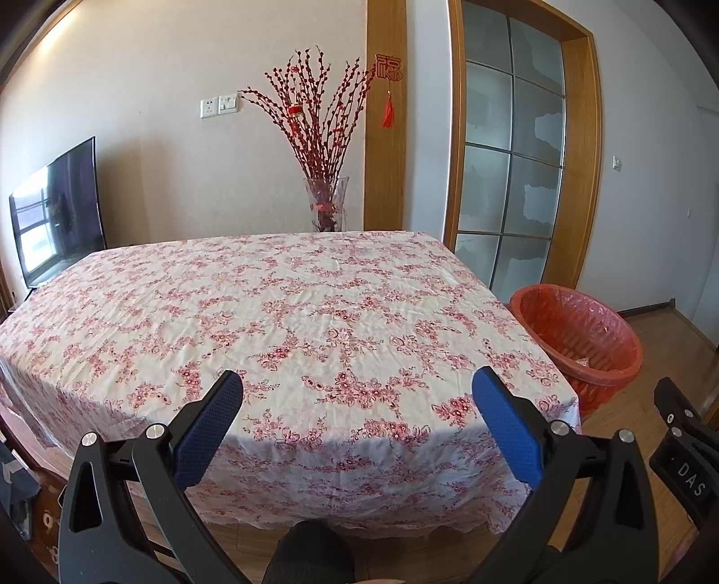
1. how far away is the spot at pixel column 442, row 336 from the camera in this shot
33.0 cm
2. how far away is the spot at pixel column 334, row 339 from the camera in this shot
32.0 cm
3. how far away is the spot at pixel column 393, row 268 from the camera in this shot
51.5 cm
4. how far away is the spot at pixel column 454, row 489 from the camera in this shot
27.9 cm
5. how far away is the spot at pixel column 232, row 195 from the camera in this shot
102.3 cm
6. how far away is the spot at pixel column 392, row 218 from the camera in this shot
111.8 cm
